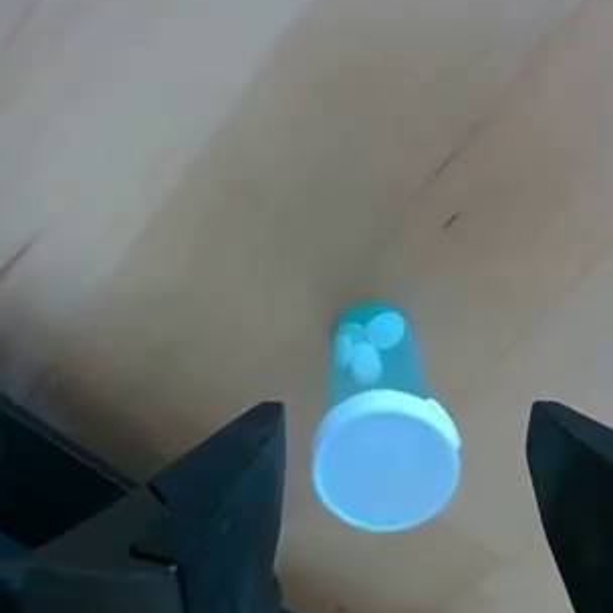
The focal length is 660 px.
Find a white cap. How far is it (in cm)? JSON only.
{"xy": [386, 464], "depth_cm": 11.8}
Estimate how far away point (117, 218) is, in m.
0.164
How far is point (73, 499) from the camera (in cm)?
16.5
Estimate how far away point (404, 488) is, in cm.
11.9
